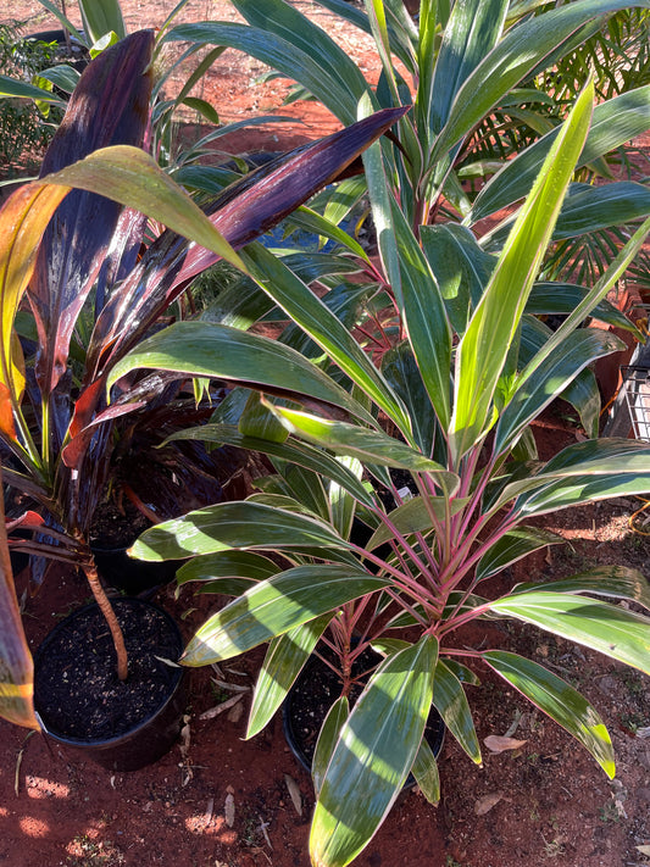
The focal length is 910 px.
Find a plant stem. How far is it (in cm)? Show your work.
Location: (107, 615)
Endpoints: (88, 551), (126, 678)
Apparent size = sqrt((126 - 88)^2 + (678 - 551)^2) = 133 px
Physical size ≈ 16.5 cm
Distance from the camera = focal length * physical size / apparent size = 910 * 16.5 / 133 = 112.9 cm
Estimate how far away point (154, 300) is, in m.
0.916
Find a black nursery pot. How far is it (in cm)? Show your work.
Location: (100, 693)
Endpoints: (112, 600), (115, 770)
Apparent size = sqrt((115 - 112)^2 + (770 - 600)^2) = 170 px
Physical size ≈ 24.2 cm
Distance from the camera = focal length * physical size / apparent size = 910 * 24.2 / 170 = 129.5 cm
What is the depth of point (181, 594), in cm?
158.6
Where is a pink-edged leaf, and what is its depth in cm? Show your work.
Location: (84, 211)
Endpoints: (43, 392), (126, 38)
Apparent size = sqrt((126 - 43)^2 + (392 - 38)^2) = 364 px
Physical size ≈ 39.9 cm
Distance from the camera = focal length * physical size / apparent size = 910 * 39.9 / 364 = 99.8 cm
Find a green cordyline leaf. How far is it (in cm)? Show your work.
Location: (514, 285)
Endpoints: (455, 454), (590, 84)
Apparent size = sqrt((590 - 455)^2 + (454 - 84)^2) = 394 px
Physical size ≈ 35.4 cm
Distance from the camera = focal length * physical size / apparent size = 910 * 35.4 / 394 = 81.8 cm
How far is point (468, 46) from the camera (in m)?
1.184
